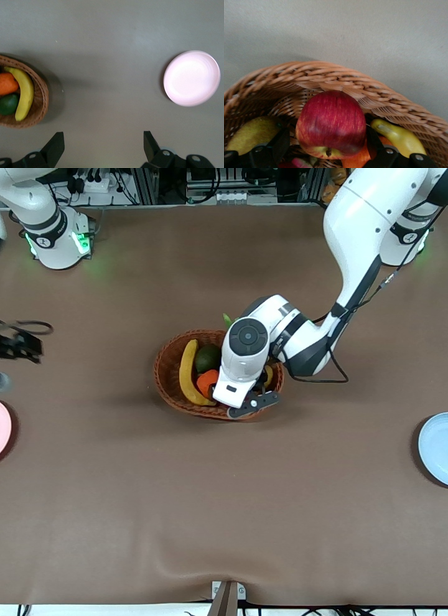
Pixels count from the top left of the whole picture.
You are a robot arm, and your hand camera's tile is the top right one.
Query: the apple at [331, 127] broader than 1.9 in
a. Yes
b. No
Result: a
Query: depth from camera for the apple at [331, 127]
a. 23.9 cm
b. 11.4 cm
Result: b
